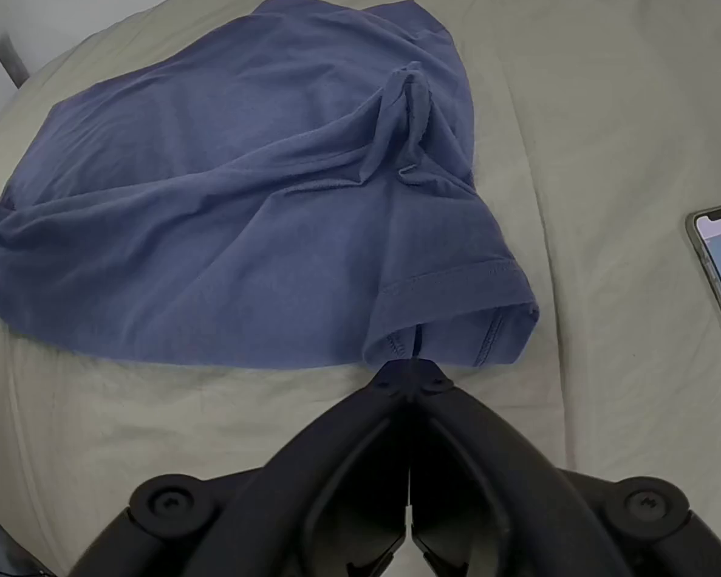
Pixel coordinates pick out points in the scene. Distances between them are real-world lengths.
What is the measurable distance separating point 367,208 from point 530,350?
0.382 feet

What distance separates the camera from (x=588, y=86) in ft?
0.647

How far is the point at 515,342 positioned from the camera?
0.145m

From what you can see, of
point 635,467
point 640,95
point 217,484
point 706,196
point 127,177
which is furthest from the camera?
point 127,177

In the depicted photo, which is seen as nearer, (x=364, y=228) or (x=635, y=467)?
(x=635, y=467)

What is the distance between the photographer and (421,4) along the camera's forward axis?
0.287 meters

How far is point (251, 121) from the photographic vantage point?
0.814 feet

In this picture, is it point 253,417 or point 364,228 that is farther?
point 364,228

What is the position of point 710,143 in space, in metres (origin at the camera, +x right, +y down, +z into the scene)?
(0.274, -0.099, 0.154)

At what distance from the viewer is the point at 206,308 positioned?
0.193 m

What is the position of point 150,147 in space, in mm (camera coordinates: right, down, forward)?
(-200, -117, 266)

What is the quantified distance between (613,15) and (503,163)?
0.301m

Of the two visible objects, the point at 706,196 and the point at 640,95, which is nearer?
the point at 706,196

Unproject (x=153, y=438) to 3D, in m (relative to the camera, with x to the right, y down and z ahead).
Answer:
(-0.120, 0.091, 0.169)

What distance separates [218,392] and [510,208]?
192 mm

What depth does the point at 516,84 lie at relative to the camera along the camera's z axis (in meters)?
0.212

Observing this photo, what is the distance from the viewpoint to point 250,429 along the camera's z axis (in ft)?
0.543

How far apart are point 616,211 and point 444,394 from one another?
0.164m

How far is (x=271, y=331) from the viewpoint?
18.2cm

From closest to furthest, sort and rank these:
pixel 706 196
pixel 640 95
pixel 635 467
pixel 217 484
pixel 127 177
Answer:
pixel 217 484 < pixel 635 467 < pixel 706 196 < pixel 640 95 < pixel 127 177

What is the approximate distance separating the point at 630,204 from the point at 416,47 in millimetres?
205

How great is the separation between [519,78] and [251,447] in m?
0.306

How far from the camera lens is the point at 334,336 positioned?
0.174 metres
